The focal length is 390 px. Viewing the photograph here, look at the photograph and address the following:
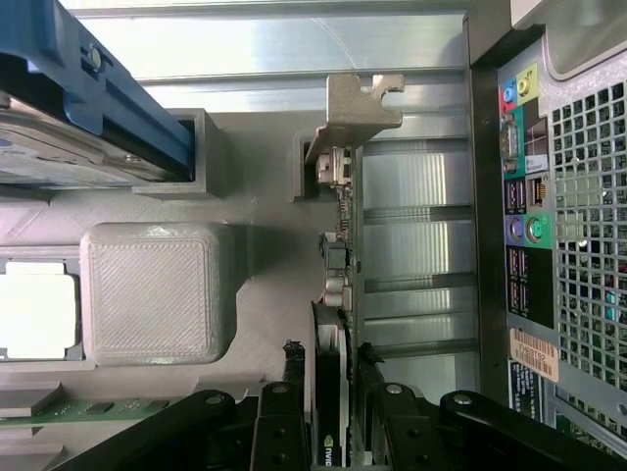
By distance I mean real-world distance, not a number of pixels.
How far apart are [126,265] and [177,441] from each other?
4.0cm

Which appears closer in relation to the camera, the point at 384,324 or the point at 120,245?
the point at 120,245

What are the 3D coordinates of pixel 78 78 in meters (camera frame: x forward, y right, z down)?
(0.085, -0.052, -0.036)

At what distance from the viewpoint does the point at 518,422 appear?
87mm

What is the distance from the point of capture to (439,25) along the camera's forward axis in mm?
220

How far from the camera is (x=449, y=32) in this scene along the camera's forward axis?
0.22 meters

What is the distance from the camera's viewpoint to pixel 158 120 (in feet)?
0.45

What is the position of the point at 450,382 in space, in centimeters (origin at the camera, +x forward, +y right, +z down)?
(23.0, 8.2, 8.5)

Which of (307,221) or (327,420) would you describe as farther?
(307,221)

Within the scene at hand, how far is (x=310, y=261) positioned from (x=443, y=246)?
7.9 centimetres

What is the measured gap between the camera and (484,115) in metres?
0.21

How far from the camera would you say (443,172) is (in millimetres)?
225

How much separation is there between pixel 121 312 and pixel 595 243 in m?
0.17

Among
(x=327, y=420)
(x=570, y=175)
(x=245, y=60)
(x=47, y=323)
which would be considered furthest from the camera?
(x=245, y=60)

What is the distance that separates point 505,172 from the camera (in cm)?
20.5

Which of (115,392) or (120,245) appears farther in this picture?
(115,392)

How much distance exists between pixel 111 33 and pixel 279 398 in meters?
0.22

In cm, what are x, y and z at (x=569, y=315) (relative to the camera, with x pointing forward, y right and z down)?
(16.6, 11.2, 3.3)

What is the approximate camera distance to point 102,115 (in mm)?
99

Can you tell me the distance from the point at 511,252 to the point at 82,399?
0.25 metres

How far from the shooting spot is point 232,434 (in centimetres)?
9.3

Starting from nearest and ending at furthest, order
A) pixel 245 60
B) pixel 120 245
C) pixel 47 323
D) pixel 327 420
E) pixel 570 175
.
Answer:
pixel 120 245, pixel 327 420, pixel 570 175, pixel 47 323, pixel 245 60

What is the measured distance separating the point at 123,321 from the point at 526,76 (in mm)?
201
